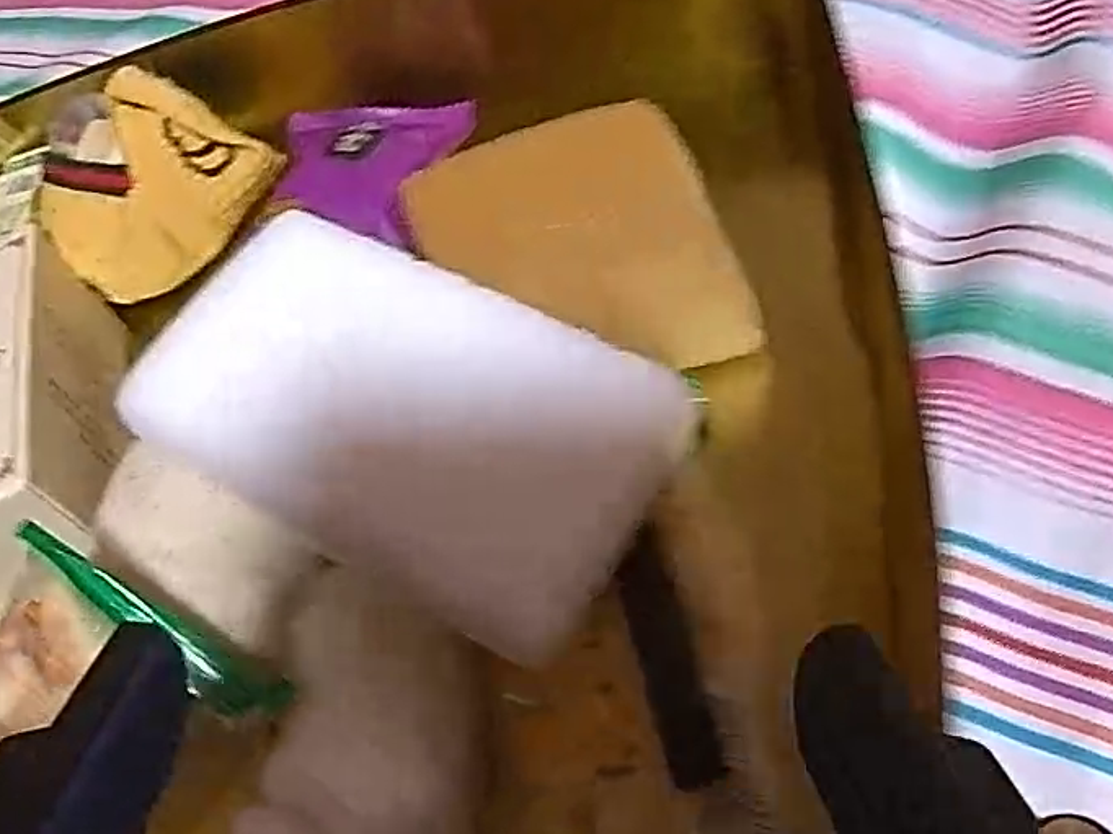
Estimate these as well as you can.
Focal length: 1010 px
Prompt: If an editor dragged the two together until they overlapped, respecting occlusion by depth, which of the purple pouch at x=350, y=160 or the white foam block at x=469, y=448 would get covered?
Response: the purple pouch

Prompt: Suppose a robot must pull the purple pouch, not push it, so it lines up with the image centre. Which side of the purple pouch should the gripper hold, right or left?
Response: right

Prompt: Suppose the image is a map with north at the bottom. Is the purple pouch north of the white foam block at x=469, y=448?
Response: no

Prompt: Does moving the purple pouch to the image centre require increasing its x-coordinate?
Response: yes

Prompt: Were the two exactly the same model, which would appear bigger in this gripper's view, the white foam block at x=469, y=448 or the purple pouch?
Response: the white foam block

